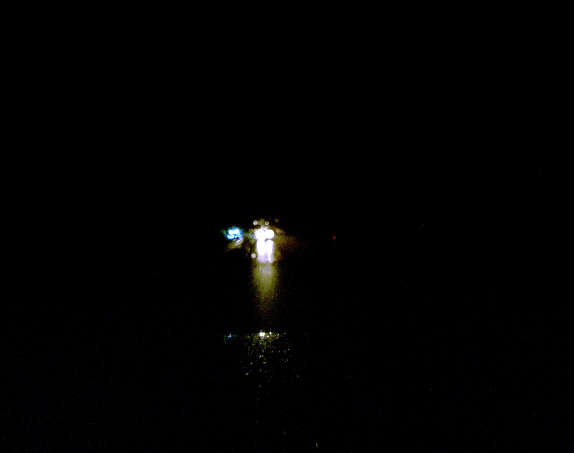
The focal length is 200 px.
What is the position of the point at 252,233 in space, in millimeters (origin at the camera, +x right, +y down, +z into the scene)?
(-9176, 1322, 52481)

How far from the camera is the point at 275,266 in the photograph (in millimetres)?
8823

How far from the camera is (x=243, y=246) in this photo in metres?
17.8

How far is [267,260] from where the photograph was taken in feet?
34.2

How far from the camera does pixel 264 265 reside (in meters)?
9.15

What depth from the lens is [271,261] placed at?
10.0 m

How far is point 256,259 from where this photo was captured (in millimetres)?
10923

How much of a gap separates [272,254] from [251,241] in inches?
533

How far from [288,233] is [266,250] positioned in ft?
93.7

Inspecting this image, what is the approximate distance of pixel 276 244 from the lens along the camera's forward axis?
64.6ft

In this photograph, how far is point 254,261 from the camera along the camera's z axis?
1025cm

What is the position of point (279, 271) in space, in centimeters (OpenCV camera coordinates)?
(-35, 165, 783)

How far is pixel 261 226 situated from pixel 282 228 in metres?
17.6

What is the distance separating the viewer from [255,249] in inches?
619

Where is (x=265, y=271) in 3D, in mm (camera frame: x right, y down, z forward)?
(-891, 1677, 7911)

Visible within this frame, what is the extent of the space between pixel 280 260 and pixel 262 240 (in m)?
18.1
